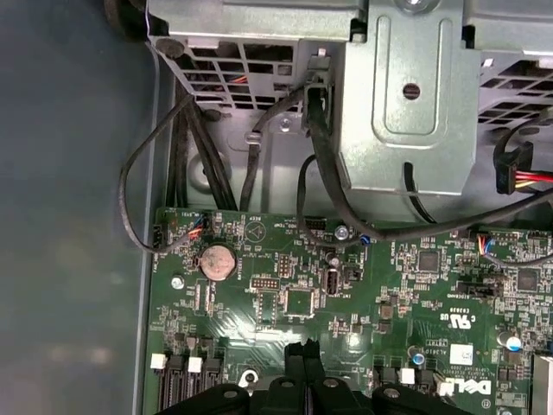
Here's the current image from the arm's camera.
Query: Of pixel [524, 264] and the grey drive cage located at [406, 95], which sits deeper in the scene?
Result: Pixel [524, 264]
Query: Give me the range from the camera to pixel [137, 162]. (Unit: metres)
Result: 0.180 metres
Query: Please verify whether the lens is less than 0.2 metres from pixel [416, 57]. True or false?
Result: True
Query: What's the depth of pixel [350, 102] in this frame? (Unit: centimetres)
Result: 12.0 centimetres
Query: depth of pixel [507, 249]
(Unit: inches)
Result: 7.8 inches
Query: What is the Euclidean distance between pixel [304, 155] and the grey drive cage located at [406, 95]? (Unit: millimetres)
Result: 101 millimetres
